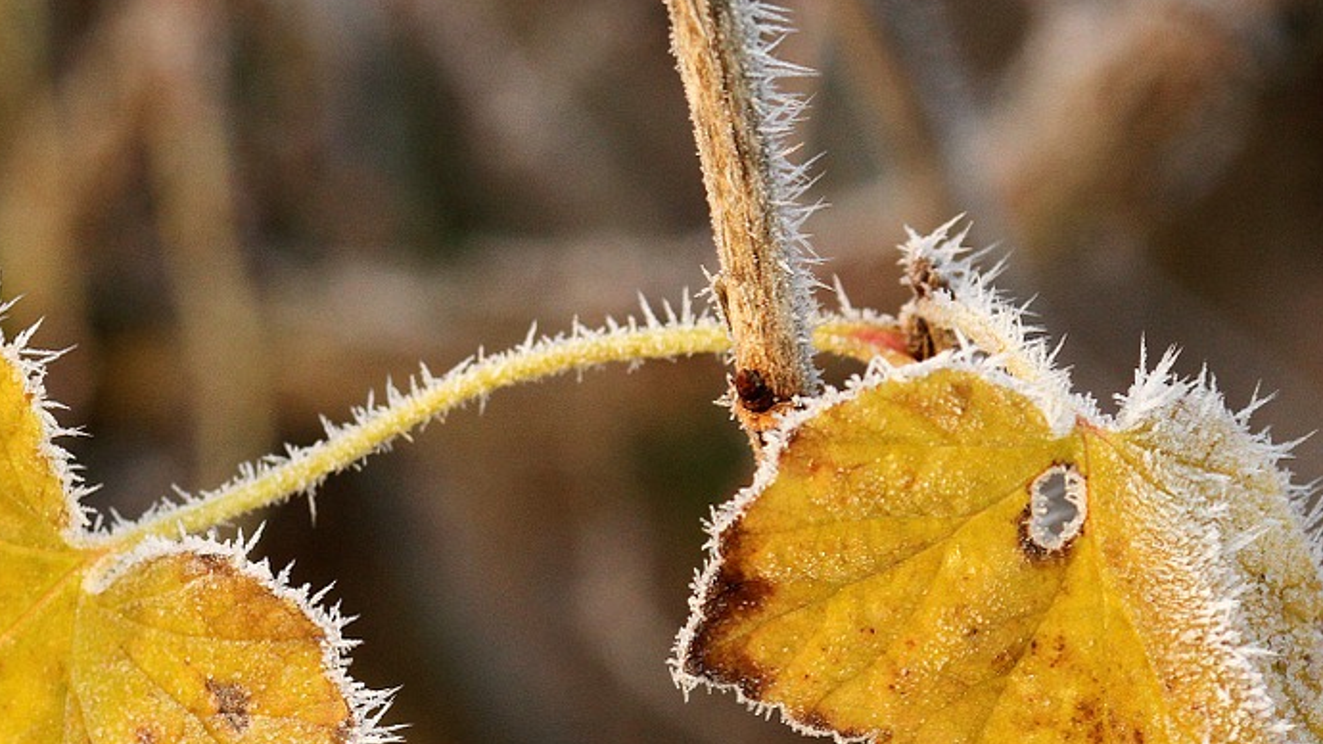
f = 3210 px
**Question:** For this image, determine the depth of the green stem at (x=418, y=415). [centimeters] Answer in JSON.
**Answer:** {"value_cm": 11.4}

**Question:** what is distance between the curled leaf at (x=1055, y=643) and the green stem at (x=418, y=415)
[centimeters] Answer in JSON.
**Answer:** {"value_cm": 2.4}

